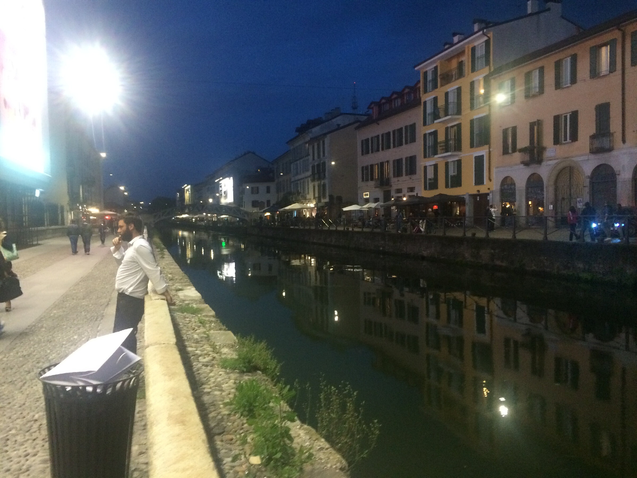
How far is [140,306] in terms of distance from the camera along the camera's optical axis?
557 cm

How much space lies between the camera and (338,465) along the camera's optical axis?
441 cm

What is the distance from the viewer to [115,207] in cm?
7994

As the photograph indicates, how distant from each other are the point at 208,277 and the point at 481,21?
24601mm

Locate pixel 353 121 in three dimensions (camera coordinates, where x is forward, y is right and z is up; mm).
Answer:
(58094, 3746, 12577)

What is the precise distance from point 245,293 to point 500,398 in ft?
39.2

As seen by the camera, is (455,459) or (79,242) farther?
(79,242)

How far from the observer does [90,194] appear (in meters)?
68.8

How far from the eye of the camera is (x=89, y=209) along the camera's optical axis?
163ft

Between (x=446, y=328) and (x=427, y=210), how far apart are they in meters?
24.8

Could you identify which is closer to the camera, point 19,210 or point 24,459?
point 24,459

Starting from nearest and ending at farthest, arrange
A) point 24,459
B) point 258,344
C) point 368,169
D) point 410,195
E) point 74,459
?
point 74,459
point 24,459
point 258,344
point 410,195
point 368,169

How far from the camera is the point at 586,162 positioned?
2536 centimetres

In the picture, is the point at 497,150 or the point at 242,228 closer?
the point at 497,150

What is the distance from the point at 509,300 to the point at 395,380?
26.5ft

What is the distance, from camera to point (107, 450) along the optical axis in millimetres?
2865

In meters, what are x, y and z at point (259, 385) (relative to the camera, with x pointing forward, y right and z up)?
(5.39, -0.59, -1.46)

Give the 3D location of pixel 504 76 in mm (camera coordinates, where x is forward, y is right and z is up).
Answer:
(31281, 10776, 9395)

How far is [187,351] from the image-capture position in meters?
7.02

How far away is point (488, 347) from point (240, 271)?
16.3 m

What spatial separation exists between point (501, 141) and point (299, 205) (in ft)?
79.4

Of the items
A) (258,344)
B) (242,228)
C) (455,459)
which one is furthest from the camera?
(242,228)

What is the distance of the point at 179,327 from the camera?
852 cm
